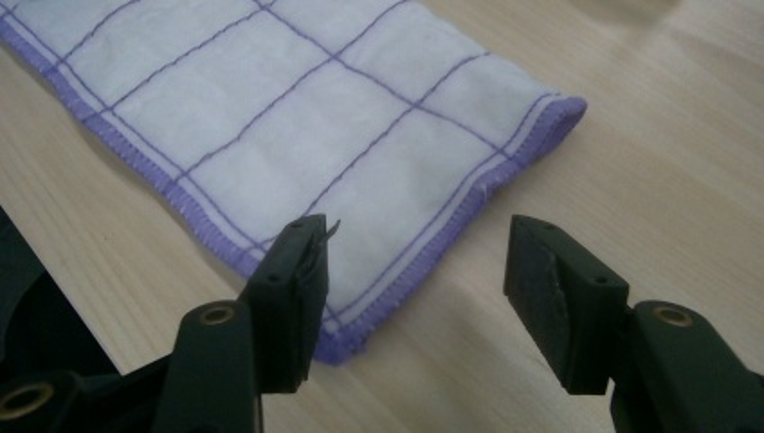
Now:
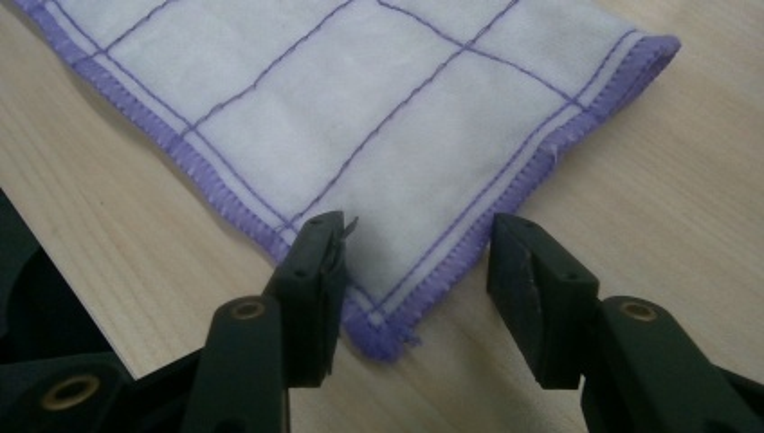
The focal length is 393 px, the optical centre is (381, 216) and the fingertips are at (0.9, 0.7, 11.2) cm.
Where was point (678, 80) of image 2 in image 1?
[592, 131]
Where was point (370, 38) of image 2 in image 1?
[336, 97]
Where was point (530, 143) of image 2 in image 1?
[466, 183]
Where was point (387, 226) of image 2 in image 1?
[349, 252]
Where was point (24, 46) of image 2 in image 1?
[37, 101]
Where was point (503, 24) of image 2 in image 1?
[445, 87]
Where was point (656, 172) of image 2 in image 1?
[573, 207]
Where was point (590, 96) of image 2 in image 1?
[513, 147]
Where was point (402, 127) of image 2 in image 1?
[362, 173]
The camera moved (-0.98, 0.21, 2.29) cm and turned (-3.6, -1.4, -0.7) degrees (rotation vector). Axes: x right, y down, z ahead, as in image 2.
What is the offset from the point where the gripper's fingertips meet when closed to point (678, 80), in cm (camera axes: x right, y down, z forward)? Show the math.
Same point in image 1: (592, 131)
Lens distortion: small
With the camera's turn undone = (592, 131) rotated by (3.6, 1.4, 0.7) degrees = (609, 106)
Shift in x = 609 − 678 = -69 px
Pixels from centre = 609 − 381 = 228 px
Depth = (focal length × move right − pixels from centre × move ahead) ÷ shift = (393 × (-0.98) − 228 × 2.29) ÷ (-69) = (-385.14 − 522.12) ÷ (-69) = -907.26 ÷ (-69) = 13.1 cm
Right of the camera = (x − centre x) × depth ÷ focal length = (678 − 381) × 13.1 ÷ 393 = 9.9 cm
Down from the camera = (y − centre y) × depth ÷ focal length = (80 − 216) × 13.1 ÷ 393 = -4.5 cm
Offset = (right, down, depth) − fingertips = (9.9, -4.5, 13.1) − (0.9, 0.7, 11.2) = (9.0, -5.2, 1.9) cm
Would the fingertips close on that exact spot? no
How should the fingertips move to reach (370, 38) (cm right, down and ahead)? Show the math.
Same point in image 1: (336, 97)
Lens distortion: small
With the camera's turn undone = (336, 97) rotated by (3.6, 1.4, 0.7) degrees = (346, 69)
Shift in y = 69 − 38 = 31 px
Pixels from centre = 69 − 216 = -147 px
Depth = (focal length × move down − pixels from centre × move ahead) ÷ shift = (393 × 0.21 − (-147) × 2.29) ÷ 31 = (82.53 − (-336.63)) ÷ 31 = 419.16 ÷ 31 = 13.5 cm
Right of the camera = (x − centre x) × depth ÷ focal length = (370 − 381) × 13.5 ÷ 393 = -0.4 cm
Down from the camera = (y − centre y) × depth ÷ focal length = (38 − 216) × 13.5 ÷ 393 = -6.1 cm
Offset = (right, down, depth) − fingertips = (-0.4, -6.1, 13.5) − (0.9, 0.7, 11.2) = (-1.3, -6.8, 2.3) cm
Would the fingertips close on that exact spot? no
